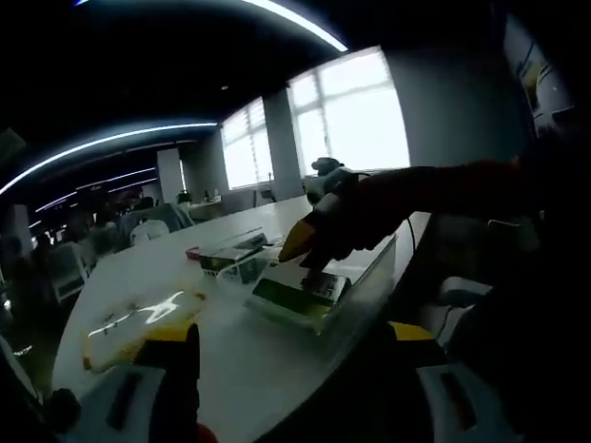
Q1. Am I right that point (186, 122) is closer to the camera than point (422, 95), or not?
a) No b) Yes
A1. a) No

Q2. camera to point (261, 135) distance pls
a) 1.99 metres b) 3.57 metres
A2. b) 3.57 metres

Q3. If I'm looking through this camera, how far away is point (272, 288)?
a) 0.07 metres b) 0.22 metres c) 0.15 metres d) 0.10 metres
A3. b) 0.22 metres

Q4. I'd like to know the distance between point (179, 238) and point (272, 288).
a) 0.80 metres b) 1.75 metres c) 0.17 metres d) 0.36 metres
A4. a) 0.80 metres

